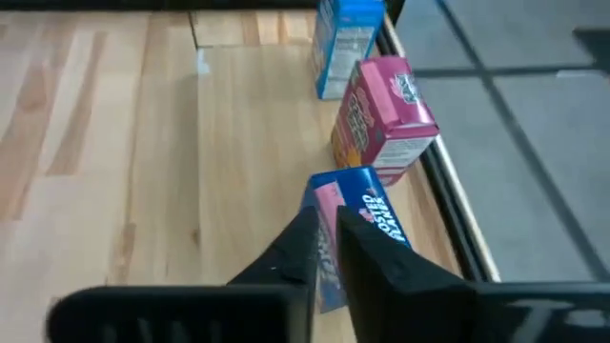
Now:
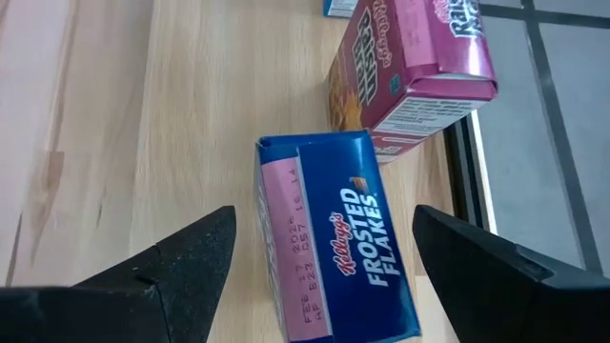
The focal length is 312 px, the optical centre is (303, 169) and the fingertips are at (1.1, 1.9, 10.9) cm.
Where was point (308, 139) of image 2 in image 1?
[336, 173]
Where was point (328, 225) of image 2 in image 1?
[359, 216]
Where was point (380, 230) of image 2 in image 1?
[389, 216]
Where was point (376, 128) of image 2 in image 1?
[373, 164]
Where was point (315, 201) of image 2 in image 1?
[349, 204]
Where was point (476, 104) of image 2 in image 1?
[428, 139]
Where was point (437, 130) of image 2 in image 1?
[412, 160]
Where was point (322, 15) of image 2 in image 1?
[318, 100]
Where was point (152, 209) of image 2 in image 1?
[216, 253]
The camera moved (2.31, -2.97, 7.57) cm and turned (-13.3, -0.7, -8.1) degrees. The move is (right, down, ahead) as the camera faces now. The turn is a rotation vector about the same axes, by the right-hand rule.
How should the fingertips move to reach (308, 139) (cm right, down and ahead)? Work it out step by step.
In image 1: (336, 173)
Lens distortion: small
Without the rotation = (336, 173) rotated by (13.3, 0.7, 8.1) degrees = (345, 105)
Parallax in x = 345 - 308 = 37 px
Pixels from centre = 345 - 303 = 42 px
Depth = (focal length × move right - pixels from centre × move ahead) / parallax = (312 × 2.31 - 42 × 7.57) / 37 = (720.72 - 317.94) / 37 = 402.78 / 37 = 10.9 cm
Right of the camera = (x - centre x) × depth / focal length = (308 - 303) × 10.9 / 312 = 0.2 cm
Down from the camera = (y - centre y) × depth / focal length = (139 - 169) × 10.9 / 312 = -1.0 cm
Offset = (right, down, depth) - fingertips = (0.2, -1.0, 10.9) - (1.1, 1.9, 10.9) = (-0.9, -2.9, 0.0) cm
Between the fingers? no
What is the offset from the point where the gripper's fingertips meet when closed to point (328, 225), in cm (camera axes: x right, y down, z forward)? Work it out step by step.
In image 1: (359, 216)
Lens distortion: small
Without the rotation = (359, 216) rotated by (13.3, 0.7, 8.1) degrees = (360, 151)
Parallax in y = 151 - 225 = -74 px
Pixels from centre = 151 - 169 = -18 px
Depth = (focal length × move down - pixels from centre × move ahead) / parallax = (312 × (-2.97) - (-18) × 7.57) / (-74) = (-926.64 - (-136.26)) / (-74) = -790.38 / (-74) = 10.7 cm
Right of the camera = (x - centre x) × depth / focal length = (328 - 303) × 10.7 / 312 = 0.9 cm
Down from the camera = (y - centre y) × depth / focal length = (225 - 169) × 10.7 / 312 = 1.9 cm
Offset = (right, down, depth) - fingertips = (0.9, 1.9, 10.7) - (1.1, 1.9, 10.9) = (-0.2, 0.0, -0.2) cm
Between the fingers? yes
